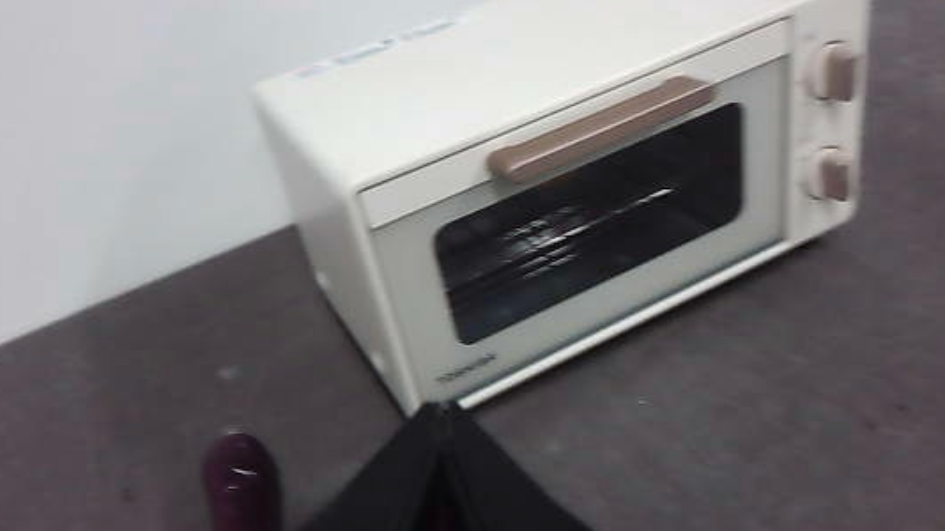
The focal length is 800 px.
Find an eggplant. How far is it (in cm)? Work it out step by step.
Position in the image: (241, 492)
Endpoints: (207, 507), (282, 498)
Size in the image = √((282 - 207)² + (507 - 498)²) = 76 px
Actual size ≈ 4.6 cm
Depth = focal length × actual size / size in the image = 800 × 4.6 / 76 = 48.4 cm
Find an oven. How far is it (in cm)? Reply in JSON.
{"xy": [568, 160], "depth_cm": 42.7}
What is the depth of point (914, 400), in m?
0.481
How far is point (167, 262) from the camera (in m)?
0.806
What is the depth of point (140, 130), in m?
0.734
